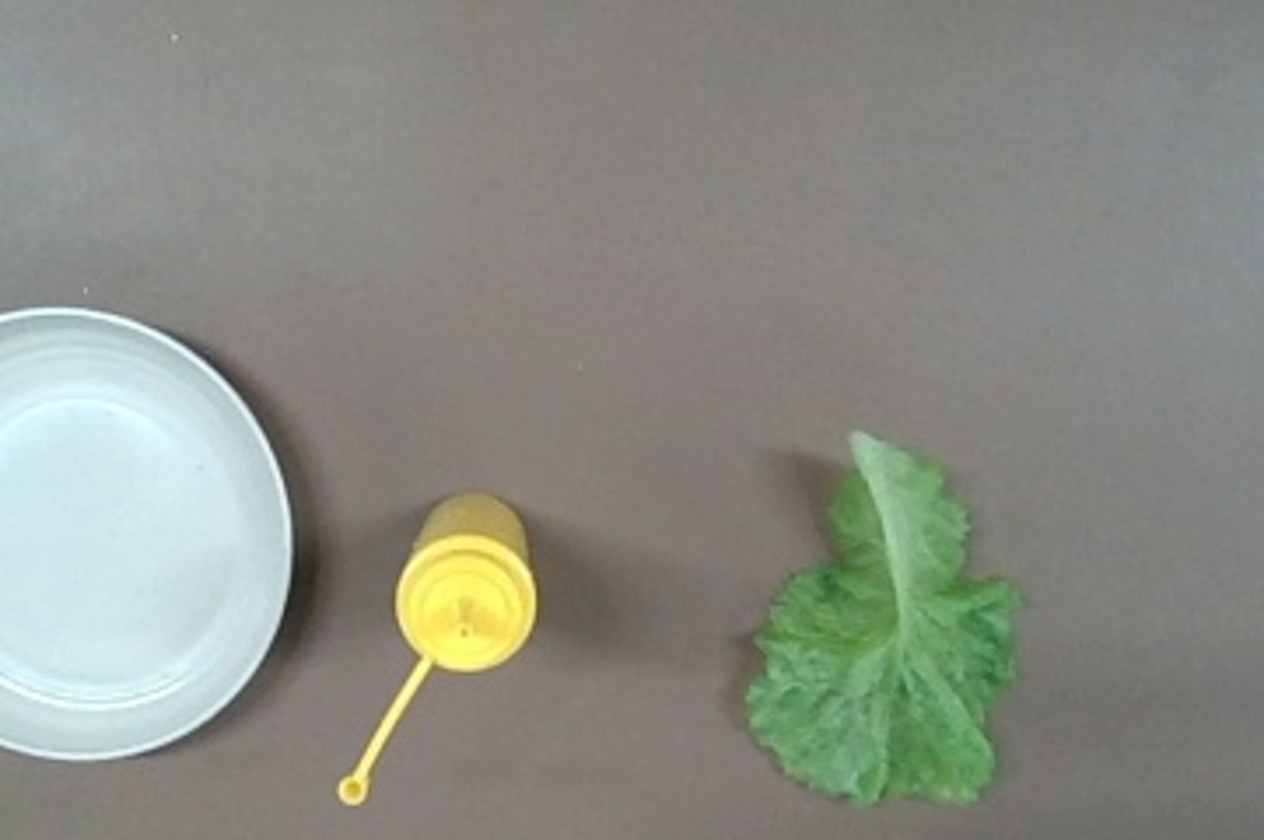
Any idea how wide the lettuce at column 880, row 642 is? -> About 0.106 m.
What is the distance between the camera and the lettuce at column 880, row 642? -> 0.577 m.
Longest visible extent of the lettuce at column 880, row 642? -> Roughly 0.157 m at its longest.
